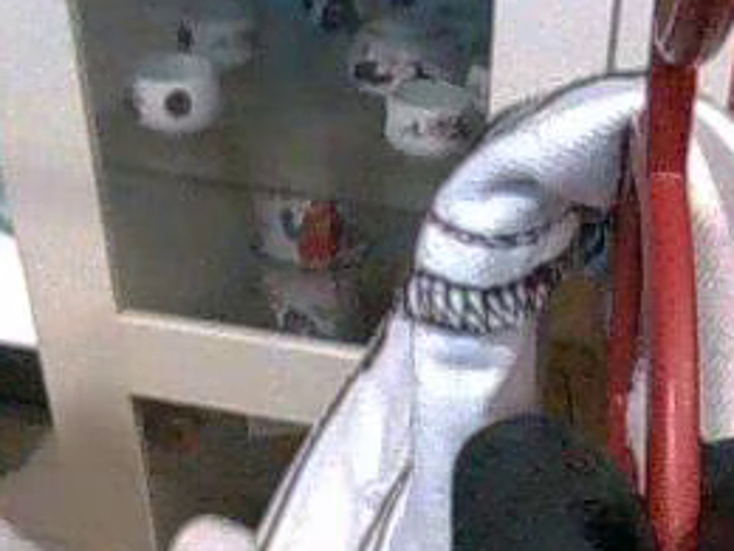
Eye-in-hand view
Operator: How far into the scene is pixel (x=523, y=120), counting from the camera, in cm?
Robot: Depth: 12.4 cm.
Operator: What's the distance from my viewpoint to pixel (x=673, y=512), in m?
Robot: The camera is 0.080 m from pixel (x=673, y=512).
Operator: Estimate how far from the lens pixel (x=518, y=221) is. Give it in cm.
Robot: Roughly 12.7 cm from the viewpoint.
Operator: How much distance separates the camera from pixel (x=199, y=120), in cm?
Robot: Depth: 79.2 cm.
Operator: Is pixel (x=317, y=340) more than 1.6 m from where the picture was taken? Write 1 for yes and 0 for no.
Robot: 0
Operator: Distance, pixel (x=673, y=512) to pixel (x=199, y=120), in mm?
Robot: Straight line: 733 mm.
